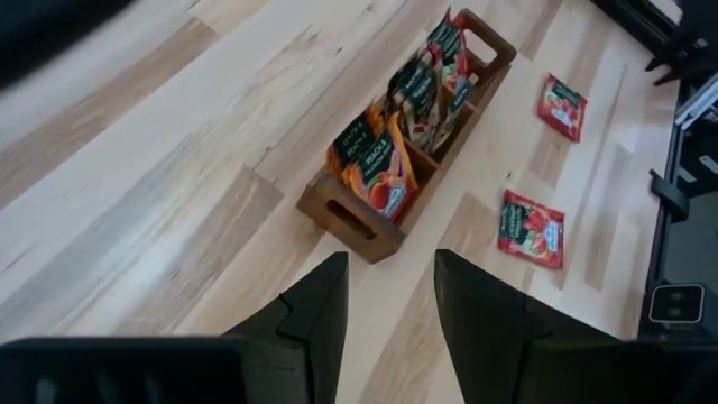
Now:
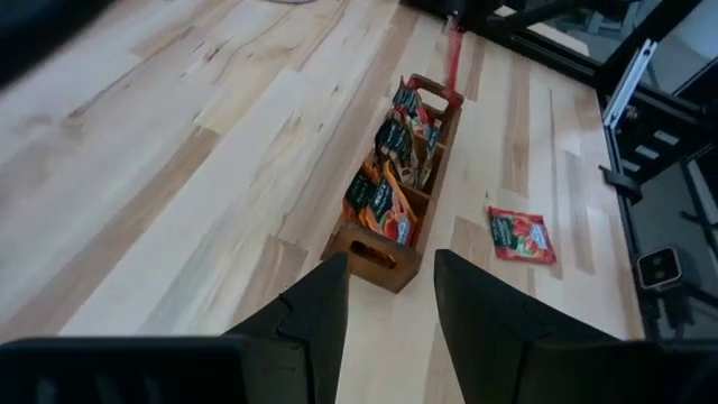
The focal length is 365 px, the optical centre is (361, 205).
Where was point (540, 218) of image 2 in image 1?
[561, 215]
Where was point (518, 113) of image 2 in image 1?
[577, 86]
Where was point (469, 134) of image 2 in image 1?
[511, 98]
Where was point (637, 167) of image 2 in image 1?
[693, 179]
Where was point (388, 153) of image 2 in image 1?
[402, 102]
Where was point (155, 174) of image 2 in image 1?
[129, 66]
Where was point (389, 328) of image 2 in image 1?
[352, 300]
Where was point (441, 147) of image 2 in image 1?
[470, 108]
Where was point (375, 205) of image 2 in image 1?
[365, 164]
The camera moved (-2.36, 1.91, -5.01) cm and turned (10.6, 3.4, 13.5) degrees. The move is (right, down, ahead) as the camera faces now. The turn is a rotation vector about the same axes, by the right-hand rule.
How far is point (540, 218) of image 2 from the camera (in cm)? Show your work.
Match in image 1: (561, 215)
Lens distortion: small
Corrected for the turn = (561, 215) rotated by (-10.6, -3.4, -13.5) degrees = (540, 238)
Shift in y = 238 - 218 = 20 px
Pixels from centre = 238 - 205 = 33 px
Depth = (focal length * move down - pixels from centre * move ahead) / shift = (365 * 1.91 - 33 * (-5.01)) / 20 = (697.15 - (-165.33)) / 20 = 862.48 / 20 = 43.1 cm
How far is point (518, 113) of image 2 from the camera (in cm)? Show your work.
Match in image 1: (577, 86)
Lens distortion: small
Corrected for the turn = (577, 86) rotated by (-10.6, -3.4, -13.5) degrees = (516, 119)
Shift in y = 119 - 113 = 6 px, too small to triangulate
Estimated depth ≈ 56.4 cm
